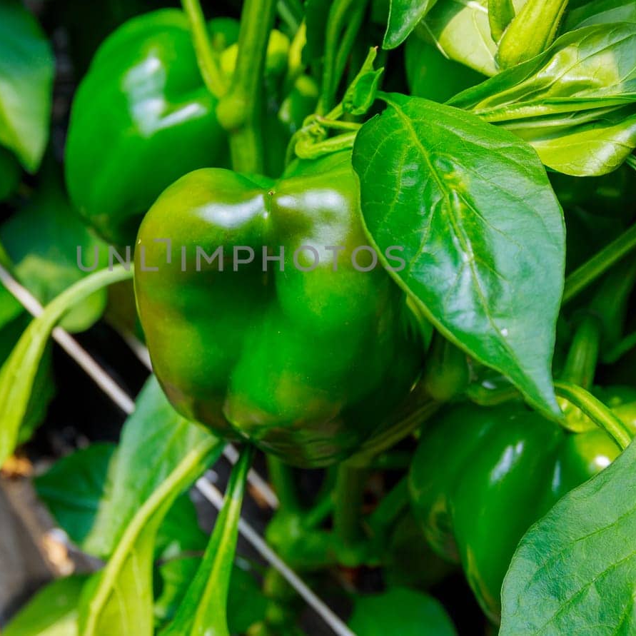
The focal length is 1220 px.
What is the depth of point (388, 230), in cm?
30.0
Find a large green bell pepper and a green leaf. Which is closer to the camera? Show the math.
Large green bell pepper: at (274, 310), depth ~ 37.7 cm
Green leaf: at (468, 232), depth ~ 29.5 cm
Comparison: 29.5 < 37.7
Closer to the camera: green leaf
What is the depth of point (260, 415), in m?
0.382
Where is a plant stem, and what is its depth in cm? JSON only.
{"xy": [621, 247], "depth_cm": 38.0}
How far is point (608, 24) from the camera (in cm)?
34.2
